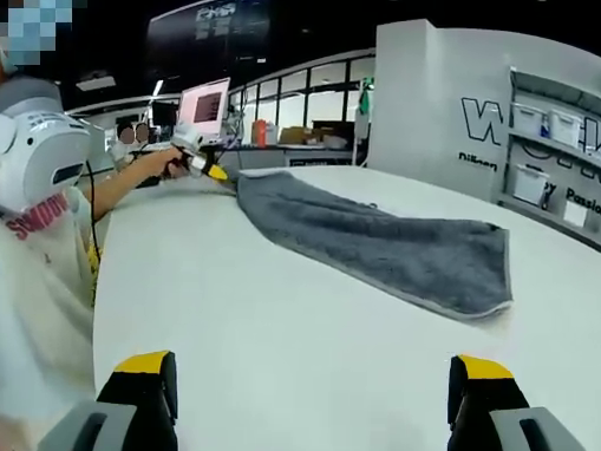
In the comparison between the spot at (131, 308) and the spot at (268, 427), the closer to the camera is the spot at (268, 427).
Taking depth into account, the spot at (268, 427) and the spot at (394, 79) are 3.285m apart.
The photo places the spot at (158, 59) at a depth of 0.761m.
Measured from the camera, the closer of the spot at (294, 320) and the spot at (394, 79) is the spot at (294, 320).
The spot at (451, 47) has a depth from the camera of 1.940m.
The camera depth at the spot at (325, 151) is 2.696m.
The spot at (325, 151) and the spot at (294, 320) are 2.667m apart.
